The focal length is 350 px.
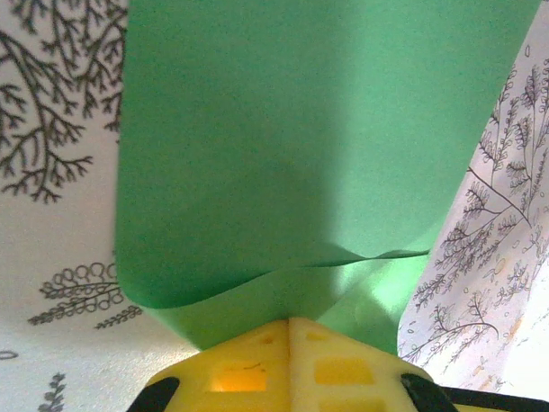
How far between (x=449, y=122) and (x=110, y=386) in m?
0.11

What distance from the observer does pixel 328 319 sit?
0.10 m

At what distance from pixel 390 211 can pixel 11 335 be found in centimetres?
8.9

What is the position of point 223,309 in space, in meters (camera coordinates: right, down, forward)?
(-0.011, 0.023, 0.079)

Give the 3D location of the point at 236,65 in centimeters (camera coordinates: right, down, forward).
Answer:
(-0.7, -2.4, 6.1)

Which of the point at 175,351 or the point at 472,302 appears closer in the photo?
the point at 175,351

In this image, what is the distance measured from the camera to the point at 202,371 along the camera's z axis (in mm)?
67

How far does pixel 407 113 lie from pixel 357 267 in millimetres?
44

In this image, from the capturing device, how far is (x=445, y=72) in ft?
0.29

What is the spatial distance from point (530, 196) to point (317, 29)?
0.14m

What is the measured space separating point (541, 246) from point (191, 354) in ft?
0.67

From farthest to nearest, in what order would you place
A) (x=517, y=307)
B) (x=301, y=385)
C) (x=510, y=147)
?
(x=517, y=307)
(x=510, y=147)
(x=301, y=385)

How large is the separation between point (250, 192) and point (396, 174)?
0.04 m

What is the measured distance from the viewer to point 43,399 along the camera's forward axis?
2.49 inches

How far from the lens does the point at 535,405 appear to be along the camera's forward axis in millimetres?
99

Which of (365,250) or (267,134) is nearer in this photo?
(267,134)

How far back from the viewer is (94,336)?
64mm

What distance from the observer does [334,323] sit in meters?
0.10

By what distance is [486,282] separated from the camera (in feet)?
0.54

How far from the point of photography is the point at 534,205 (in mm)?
162

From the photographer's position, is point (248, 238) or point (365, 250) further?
point (365, 250)

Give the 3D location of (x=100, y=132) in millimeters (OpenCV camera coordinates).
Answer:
(-26, -11, 52)

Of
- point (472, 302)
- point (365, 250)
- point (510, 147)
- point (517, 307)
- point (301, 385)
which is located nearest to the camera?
point (301, 385)
